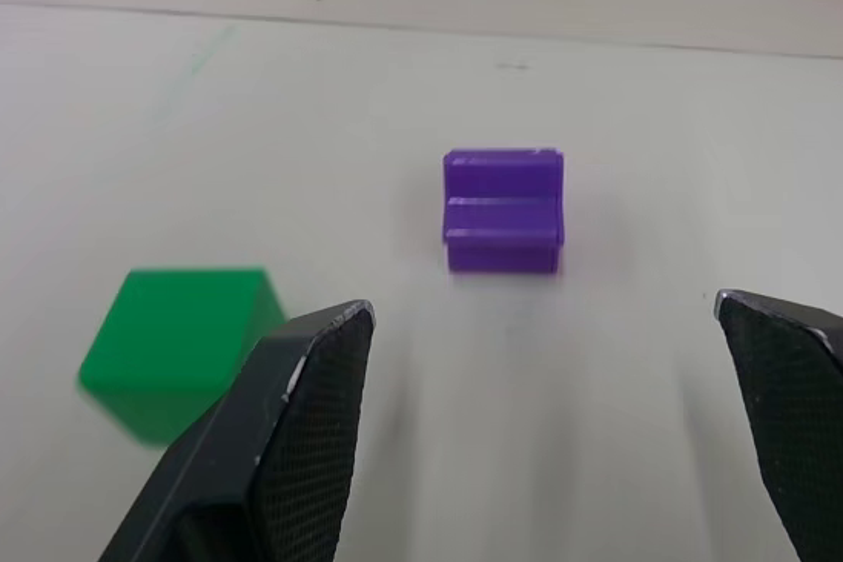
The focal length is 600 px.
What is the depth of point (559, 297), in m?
0.149
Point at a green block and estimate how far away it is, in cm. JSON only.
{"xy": [180, 343], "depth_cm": 10.7}
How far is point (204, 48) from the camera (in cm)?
23.3
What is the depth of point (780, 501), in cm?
8.3
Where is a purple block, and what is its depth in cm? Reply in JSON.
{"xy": [504, 209], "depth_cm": 15.1}
